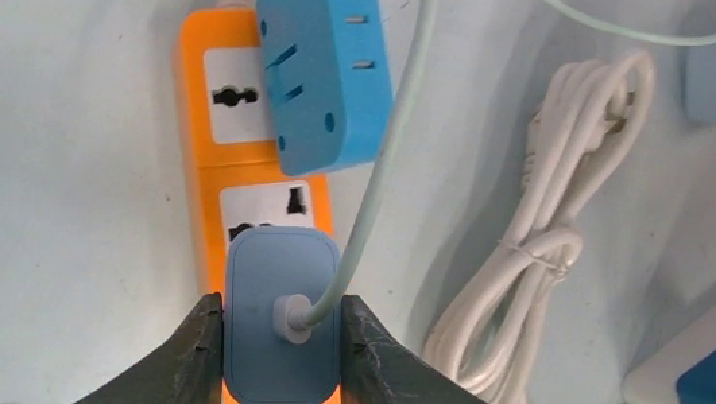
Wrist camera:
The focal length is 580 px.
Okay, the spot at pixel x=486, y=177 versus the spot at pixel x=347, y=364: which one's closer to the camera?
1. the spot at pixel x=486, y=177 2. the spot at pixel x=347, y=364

2

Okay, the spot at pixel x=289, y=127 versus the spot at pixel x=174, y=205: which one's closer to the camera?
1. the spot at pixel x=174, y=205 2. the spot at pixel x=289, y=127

2

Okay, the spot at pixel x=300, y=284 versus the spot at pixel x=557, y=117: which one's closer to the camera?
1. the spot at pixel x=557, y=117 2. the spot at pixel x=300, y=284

2

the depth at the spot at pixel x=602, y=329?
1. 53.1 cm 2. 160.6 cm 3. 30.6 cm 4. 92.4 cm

3

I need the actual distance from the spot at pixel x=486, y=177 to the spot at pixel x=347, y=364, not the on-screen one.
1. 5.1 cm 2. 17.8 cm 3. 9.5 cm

2

